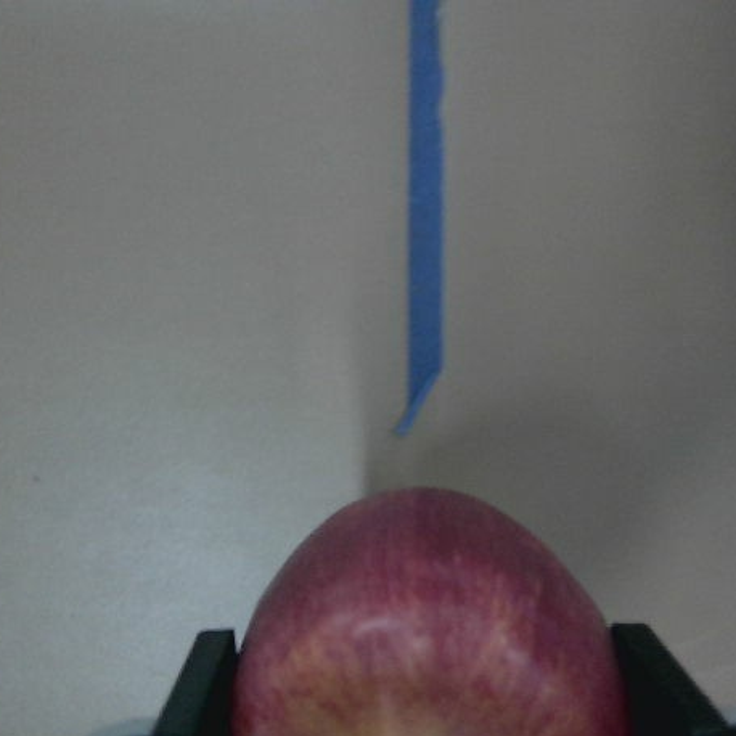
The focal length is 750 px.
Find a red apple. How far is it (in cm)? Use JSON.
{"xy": [423, 638], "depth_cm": 13.0}
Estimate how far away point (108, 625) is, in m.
0.24
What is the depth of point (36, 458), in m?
0.23
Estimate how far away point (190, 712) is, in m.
0.12
